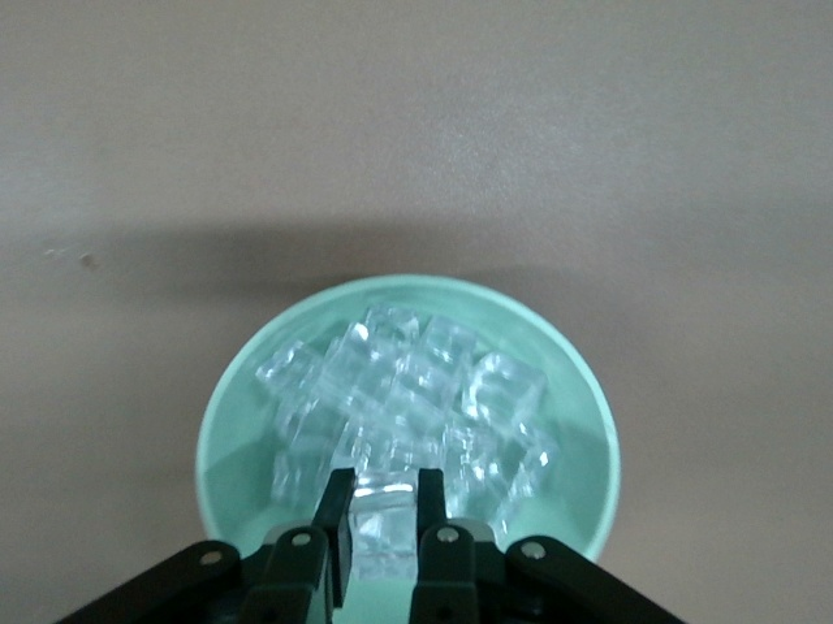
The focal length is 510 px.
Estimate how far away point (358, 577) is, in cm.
16.3
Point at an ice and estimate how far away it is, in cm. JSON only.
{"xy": [383, 507], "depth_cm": 15.9}
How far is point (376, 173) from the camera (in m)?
0.193
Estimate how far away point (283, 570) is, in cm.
10.4
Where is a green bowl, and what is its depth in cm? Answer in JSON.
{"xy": [574, 507], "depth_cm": 17.5}
